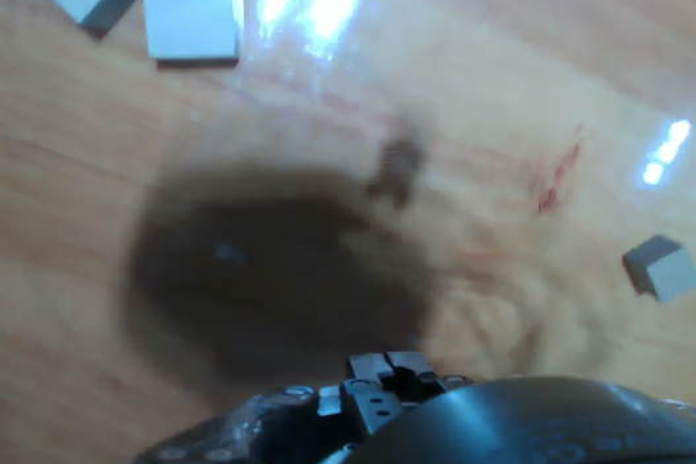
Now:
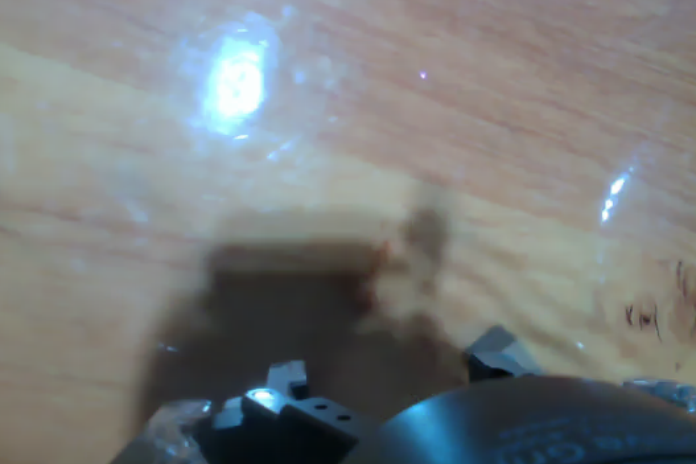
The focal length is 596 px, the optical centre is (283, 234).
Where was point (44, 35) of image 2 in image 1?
out of view
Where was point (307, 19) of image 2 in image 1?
out of view
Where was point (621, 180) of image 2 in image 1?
out of view
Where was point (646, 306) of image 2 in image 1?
out of view
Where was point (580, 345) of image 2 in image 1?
out of view
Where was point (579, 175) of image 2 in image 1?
out of view
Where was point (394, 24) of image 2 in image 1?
out of view
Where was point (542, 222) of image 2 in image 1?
out of view
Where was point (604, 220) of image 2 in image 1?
out of view
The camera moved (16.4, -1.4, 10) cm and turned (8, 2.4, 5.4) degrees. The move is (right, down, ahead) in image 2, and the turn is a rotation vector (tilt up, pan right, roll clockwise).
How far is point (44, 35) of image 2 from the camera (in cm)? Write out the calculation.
In image 1: out of view, so can't triangulate
Depth by eye: about 30.4 cm
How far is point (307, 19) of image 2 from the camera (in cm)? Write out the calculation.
In image 1: out of view, so can't triangulate
Depth by eye: about 31.3 cm
